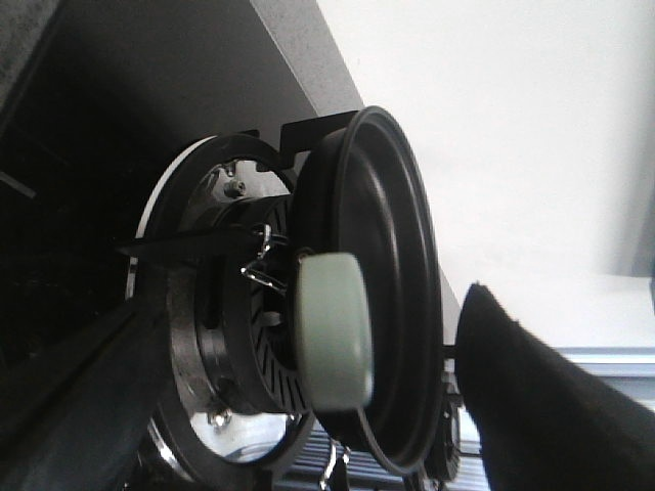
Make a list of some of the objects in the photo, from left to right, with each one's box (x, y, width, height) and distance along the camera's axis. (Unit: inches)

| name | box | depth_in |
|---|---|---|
| black metal burner | [132, 135, 181, 354] | 9.0 |
| black round pan | [289, 106, 154, 369] | 10.6 |
| pale green block | [295, 253, 79, 158] | 3.7 |

